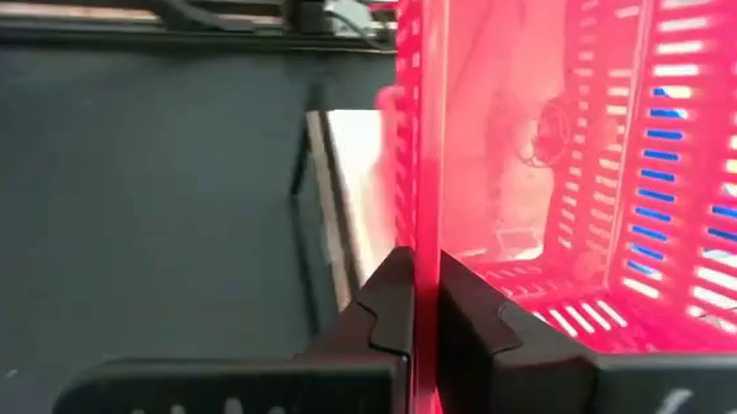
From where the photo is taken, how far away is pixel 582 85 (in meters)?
0.212

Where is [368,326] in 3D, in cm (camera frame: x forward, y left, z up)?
(6.6, 0.0, -1.8)

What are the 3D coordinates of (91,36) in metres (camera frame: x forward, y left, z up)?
(0.479, 0.305, 0.189)

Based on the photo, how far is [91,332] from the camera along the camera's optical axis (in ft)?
1.194

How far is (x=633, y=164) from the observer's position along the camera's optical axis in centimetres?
20.5

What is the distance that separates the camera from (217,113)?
18.93 inches

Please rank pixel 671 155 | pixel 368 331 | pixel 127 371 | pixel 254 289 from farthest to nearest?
pixel 254 289
pixel 671 155
pixel 368 331
pixel 127 371

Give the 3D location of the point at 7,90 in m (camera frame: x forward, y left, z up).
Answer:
(0.438, 0.360, 0.116)

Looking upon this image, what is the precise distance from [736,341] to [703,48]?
4.81 inches

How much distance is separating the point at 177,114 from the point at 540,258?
0.403 metres

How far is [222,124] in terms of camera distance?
47.5 cm

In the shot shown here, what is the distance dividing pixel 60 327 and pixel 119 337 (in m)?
0.046

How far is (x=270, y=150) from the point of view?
47.6 cm

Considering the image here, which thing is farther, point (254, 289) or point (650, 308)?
point (254, 289)

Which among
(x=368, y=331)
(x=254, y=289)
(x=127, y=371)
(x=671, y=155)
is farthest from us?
(x=254, y=289)

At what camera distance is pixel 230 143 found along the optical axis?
1.537ft

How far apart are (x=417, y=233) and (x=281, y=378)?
0.184 ft

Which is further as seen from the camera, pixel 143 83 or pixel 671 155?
pixel 143 83

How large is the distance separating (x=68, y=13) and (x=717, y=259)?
2.002 feet

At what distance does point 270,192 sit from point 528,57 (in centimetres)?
31.2

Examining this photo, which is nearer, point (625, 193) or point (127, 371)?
point (127, 371)

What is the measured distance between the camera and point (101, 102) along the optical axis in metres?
0.455

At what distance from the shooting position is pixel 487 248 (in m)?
0.226
